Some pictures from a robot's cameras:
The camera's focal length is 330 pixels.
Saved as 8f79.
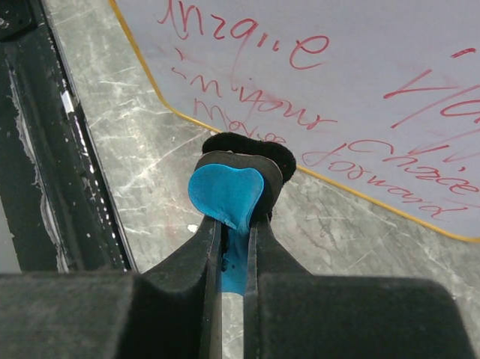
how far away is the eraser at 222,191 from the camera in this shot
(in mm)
The depth of the eraser at 222,191 is 118 mm.
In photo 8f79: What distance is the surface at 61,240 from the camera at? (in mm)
From where the picture was taken, the surface at 61,240 is about 371 mm away.
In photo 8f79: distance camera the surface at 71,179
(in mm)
The camera sees the surface at 71,179 at a depth of 383 mm.
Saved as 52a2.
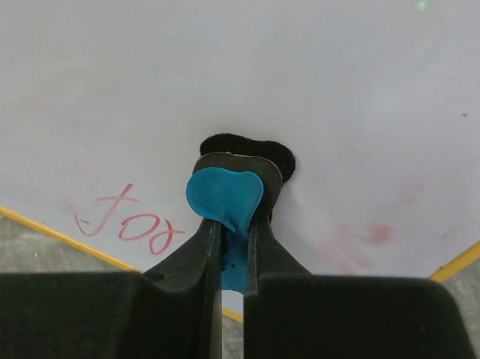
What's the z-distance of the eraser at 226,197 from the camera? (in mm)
The depth of the eraser at 226,197 is 117 mm.
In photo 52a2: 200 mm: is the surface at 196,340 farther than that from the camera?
No.
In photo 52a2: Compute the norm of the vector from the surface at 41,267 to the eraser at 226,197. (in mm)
The 3D distance between the surface at 41,267 and the eraser at 226,197 comes to 170 mm.
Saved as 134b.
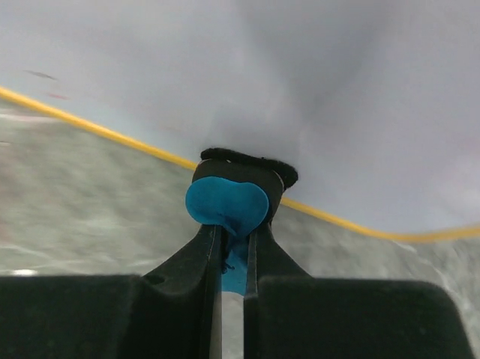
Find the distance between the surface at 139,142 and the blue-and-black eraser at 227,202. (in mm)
A straight line from the surface at 139,142 to the blue-and-black eraser at 227,202 would be 51 mm long.
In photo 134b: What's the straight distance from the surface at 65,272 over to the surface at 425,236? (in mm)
The straight-line distance between the surface at 65,272 and the surface at 425,236 is 194 mm.
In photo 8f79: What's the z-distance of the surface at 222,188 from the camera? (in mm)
The distance between the lens and the surface at 222,188 is 118 mm.
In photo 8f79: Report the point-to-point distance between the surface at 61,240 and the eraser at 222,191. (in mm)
The distance of the surface at 61,240 from the eraser at 222,191 is about 324 mm.
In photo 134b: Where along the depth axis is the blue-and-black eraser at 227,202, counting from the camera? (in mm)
The blue-and-black eraser at 227,202 lies at roughly 118 mm from the camera.
